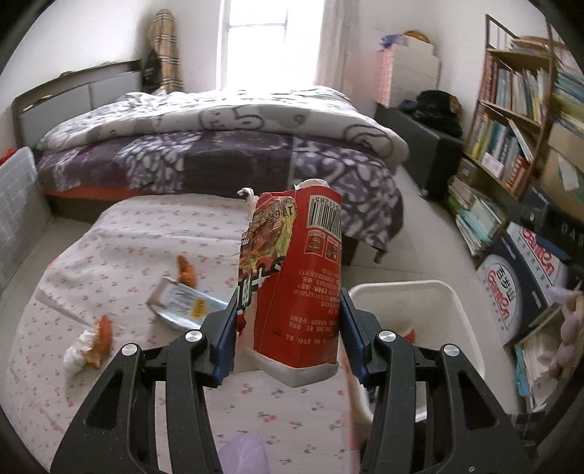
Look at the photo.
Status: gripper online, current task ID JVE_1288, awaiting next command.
What's the distance to the red carton near column 295, row 277 from the camera position?

3.6 inches

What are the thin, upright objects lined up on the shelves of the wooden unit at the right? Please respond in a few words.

They are books.

How much farther away does the spot at pixel column 142, row 90 sit than the spot at pixel column 166, row 229?

44.9 inches

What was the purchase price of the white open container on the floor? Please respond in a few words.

The photo cannot show its price.

Figure out whether the spot at pixel column 229, row 79 or the spot at pixel column 357, row 396 is nearer the camera.

The spot at pixel column 357, row 396

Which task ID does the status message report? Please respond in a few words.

The task ID is JVE_1288.

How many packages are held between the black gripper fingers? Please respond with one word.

One

